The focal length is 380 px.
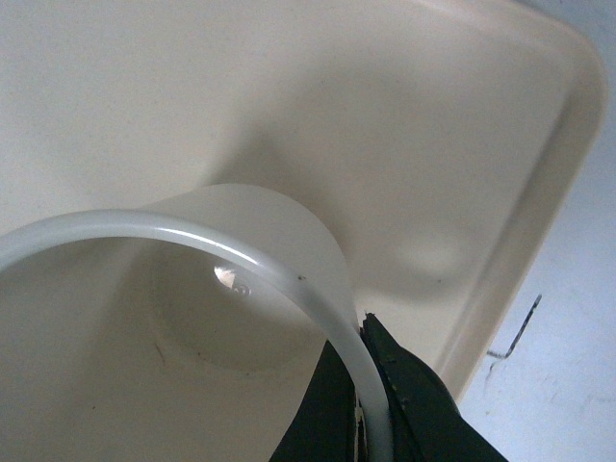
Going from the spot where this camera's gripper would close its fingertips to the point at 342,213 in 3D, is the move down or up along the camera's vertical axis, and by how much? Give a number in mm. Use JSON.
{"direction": "up", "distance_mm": 33}

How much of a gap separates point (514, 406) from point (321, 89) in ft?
0.600

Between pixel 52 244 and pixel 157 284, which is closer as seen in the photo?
pixel 52 244

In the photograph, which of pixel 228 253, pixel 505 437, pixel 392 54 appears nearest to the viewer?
pixel 228 253

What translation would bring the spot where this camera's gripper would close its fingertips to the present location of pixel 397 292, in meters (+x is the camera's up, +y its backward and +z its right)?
(-0.005, -0.084, 0.035)

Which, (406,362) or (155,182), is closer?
(406,362)

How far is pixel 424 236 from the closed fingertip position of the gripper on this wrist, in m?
0.094

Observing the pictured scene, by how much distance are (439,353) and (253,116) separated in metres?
0.144

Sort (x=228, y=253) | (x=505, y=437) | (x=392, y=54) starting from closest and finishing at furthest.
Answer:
(x=228, y=253) → (x=392, y=54) → (x=505, y=437)

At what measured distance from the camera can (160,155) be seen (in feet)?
0.580

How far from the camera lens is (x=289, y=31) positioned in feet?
0.546

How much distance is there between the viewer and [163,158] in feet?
0.580

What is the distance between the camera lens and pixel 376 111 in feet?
0.559

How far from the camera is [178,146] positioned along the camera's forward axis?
0.576 ft

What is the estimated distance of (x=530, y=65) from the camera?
16.5cm

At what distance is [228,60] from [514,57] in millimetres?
125

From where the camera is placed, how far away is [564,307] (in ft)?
0.602

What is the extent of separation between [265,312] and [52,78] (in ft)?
0.476

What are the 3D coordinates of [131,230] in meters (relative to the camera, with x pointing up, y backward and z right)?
(0.001, -0.067, -0.031)

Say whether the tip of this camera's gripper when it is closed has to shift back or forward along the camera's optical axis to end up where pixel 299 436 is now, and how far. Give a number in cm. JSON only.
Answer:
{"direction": "back", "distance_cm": 3.8}

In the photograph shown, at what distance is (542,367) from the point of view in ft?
0.621

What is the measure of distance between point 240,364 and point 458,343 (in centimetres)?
10.5

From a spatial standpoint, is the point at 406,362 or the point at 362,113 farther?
the point at 362,113

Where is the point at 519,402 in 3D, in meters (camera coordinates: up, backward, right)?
(-0.085, -0.193, 0.107)

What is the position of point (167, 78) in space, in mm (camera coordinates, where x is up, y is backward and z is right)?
(71, -171, -63)

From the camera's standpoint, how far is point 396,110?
0.170m

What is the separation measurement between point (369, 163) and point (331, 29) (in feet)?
0.197
